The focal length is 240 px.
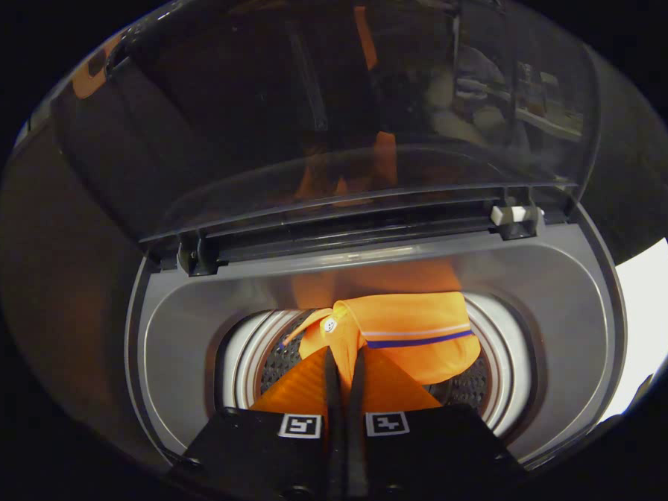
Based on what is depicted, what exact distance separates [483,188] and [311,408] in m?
0.17

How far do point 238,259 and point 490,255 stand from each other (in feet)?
0.55

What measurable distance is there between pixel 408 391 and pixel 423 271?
3.34 inches

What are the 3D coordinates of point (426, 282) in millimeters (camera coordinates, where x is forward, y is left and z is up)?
(155, -63, -26)

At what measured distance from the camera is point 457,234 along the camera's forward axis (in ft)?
0.45

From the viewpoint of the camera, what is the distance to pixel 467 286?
6.32 inches

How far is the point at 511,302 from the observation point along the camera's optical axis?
0.16 metres

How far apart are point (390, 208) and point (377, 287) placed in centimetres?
6.0

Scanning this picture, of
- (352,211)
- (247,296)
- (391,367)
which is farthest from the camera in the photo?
(247,296)

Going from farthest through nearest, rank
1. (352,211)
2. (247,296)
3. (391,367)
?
(247,296), (352,211), (391,367)

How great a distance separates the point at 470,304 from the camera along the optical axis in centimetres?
17.6

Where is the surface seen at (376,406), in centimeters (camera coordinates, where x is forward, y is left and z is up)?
(7.8, -1.7, -7.5)

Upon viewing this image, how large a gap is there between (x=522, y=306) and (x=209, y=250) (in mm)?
256

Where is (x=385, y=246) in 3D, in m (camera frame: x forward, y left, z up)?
(0.141, -0.031, 0.003)

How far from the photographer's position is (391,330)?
14.5 centimetres

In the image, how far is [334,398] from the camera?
0.09 m

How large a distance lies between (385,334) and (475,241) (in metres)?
0.09

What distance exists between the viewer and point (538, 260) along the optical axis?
0.12 metres

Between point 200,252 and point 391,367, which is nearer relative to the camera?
point 391,367

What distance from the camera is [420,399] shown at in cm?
8.0

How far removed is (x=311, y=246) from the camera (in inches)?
5.96

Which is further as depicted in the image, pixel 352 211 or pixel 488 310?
pixel 488 310
